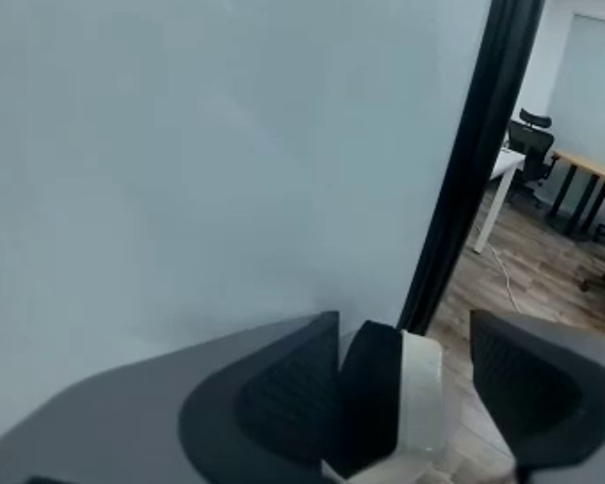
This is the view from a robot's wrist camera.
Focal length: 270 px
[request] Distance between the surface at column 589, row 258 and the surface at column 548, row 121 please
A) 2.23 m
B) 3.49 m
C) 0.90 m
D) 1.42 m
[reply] D)
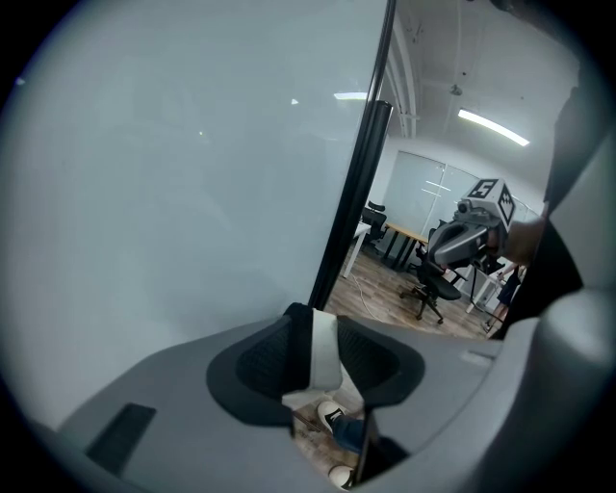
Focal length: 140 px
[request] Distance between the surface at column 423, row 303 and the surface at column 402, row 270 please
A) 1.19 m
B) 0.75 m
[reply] A)
